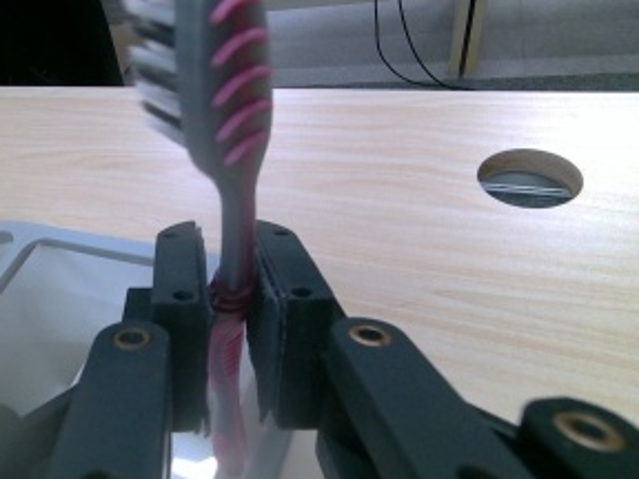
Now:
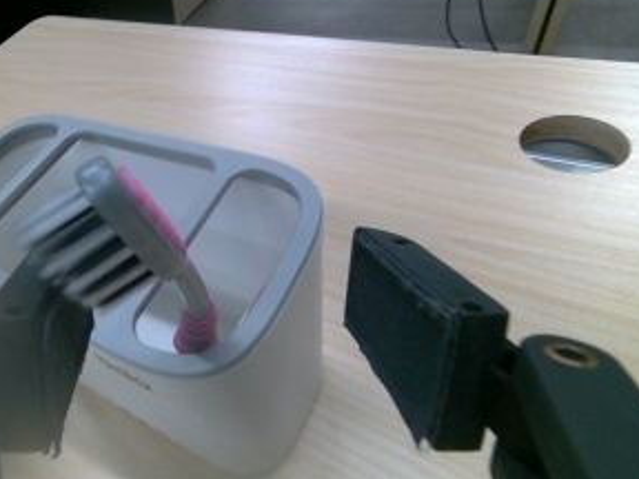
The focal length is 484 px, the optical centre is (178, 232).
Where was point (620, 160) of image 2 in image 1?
[575, 190]
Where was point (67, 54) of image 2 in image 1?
[15, 125]
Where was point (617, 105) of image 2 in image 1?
[561, 135]
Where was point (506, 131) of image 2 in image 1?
[464, 171]
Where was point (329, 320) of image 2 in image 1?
hidden
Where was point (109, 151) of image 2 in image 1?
[73, 256]
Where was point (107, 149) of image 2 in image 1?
[70, 253]
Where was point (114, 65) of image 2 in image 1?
[64, 133]
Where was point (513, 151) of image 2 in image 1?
[475, 191]
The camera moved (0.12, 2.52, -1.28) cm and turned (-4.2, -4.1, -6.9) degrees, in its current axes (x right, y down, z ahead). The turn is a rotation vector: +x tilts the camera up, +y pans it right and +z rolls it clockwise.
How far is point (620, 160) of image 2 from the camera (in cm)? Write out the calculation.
Match in image 1: (575, 190)
Lens distortion: small
Corrected for the turn = (575, 190) rotated by (4.2, 4.1, 6.9) degrees = (644, 204)
Parallax in y = 204 - 160 = 44 px
Pixels from centre = 204 - 232 = -28 px
Depth = (focal length * move down - pixels from centre * move ahead) / parallax = (484 * 2.52 - (-28) * (-1.28)) / 44 = (1219.68 - 35.84) / 44 = 1183.84 / 44 = 26.9 cm
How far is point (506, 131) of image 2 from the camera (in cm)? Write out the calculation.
Match in image 1: (464, 171)
Lens distortion: small
Corrected for the turn = (464, 171) rotated by (4.2, 4.1, 6.9) degrees = (524, 170)
Parallax in y = 170 - 131 = 39 px
Pixels from centre = 170 - 232 = -62 px
Depth = (focal length * move down - pixels from centre * move ahead) / parallax = (484 * 2.52 - (-62) * (-1.28)) / 39 = (1219.68 - 79.36) / 39 = 1140.32 / 39 = 29.2 cm
